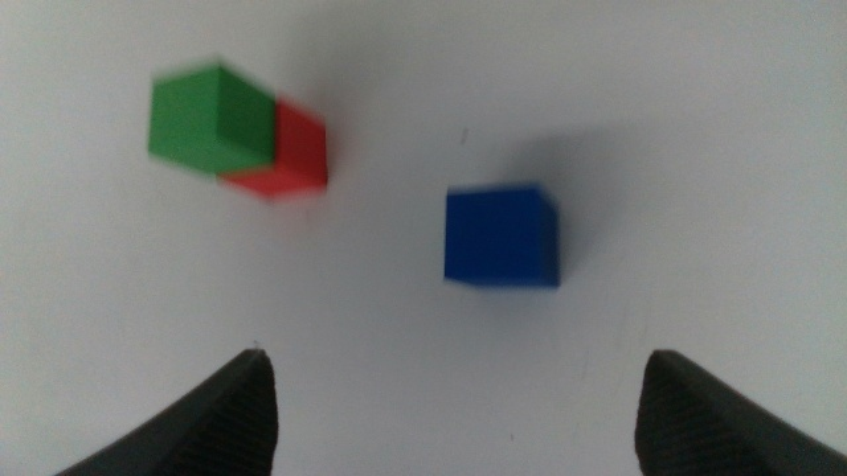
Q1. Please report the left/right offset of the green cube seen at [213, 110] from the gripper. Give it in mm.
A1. left: 116 mm

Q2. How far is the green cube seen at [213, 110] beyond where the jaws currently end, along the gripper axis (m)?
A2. 0.215 m

